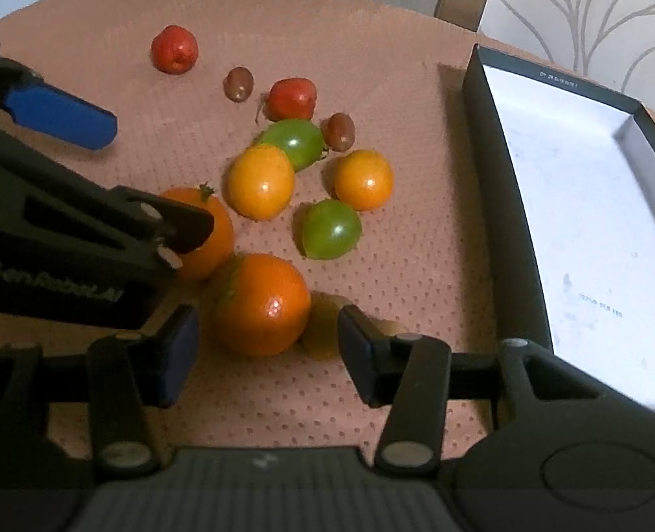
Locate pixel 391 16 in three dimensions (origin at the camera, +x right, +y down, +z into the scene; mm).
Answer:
(73, -256, 451)

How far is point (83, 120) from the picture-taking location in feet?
0.575

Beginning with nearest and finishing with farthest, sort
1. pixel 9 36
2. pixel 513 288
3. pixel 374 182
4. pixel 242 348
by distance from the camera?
pixel 242 348
pixel 513 288
pixel 374 182
pixel 9 36

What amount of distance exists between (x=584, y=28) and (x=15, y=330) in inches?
26.55

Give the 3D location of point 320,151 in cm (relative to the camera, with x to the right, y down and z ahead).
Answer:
(-0.3, -6.2, 25.6)

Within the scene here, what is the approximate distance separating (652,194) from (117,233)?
14.97 inches

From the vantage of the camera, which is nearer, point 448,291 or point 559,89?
point 448,291

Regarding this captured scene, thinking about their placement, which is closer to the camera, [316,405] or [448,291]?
[316,405]

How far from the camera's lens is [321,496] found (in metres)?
0.053

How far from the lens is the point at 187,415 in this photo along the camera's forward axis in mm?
164

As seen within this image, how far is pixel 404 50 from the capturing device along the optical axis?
1.304ft

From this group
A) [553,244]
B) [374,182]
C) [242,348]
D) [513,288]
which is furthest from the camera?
[553,244]

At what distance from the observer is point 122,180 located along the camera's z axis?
0.232 metres

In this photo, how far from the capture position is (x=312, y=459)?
61mm

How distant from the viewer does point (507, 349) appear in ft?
0.306

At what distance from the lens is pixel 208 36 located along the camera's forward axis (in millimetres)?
353

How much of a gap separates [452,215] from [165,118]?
0.180m

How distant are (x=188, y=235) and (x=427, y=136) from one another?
20.4 cm

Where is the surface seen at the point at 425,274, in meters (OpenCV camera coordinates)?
(0.048, 0.005, 0.232)

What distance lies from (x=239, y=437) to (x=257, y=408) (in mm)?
13

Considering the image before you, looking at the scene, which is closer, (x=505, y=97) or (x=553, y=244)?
(x=553, y=244)

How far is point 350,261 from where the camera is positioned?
0.229 m

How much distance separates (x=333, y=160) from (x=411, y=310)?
0.106 metres
